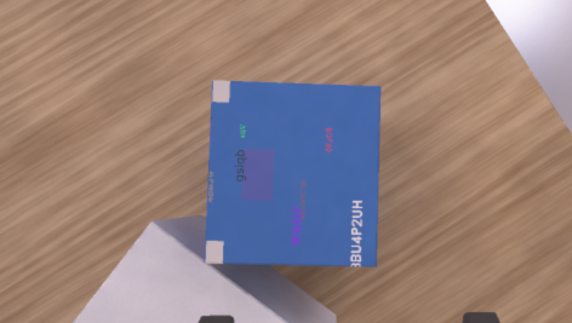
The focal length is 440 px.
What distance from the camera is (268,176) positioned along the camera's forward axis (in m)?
0.201

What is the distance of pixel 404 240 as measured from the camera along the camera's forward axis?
28.4 centimetres

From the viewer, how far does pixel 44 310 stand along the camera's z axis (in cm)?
31.0

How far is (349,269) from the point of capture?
28.7 centimetres

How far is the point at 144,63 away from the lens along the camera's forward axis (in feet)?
1.036

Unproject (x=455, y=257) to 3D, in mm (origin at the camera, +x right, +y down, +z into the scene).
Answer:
(115, 65, 279)

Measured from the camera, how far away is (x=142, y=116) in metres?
0.313

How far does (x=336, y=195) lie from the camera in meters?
0.197

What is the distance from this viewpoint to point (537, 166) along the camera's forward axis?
27.7cm

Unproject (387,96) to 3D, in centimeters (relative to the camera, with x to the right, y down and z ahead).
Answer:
(7.0, -4.5, 29.4)
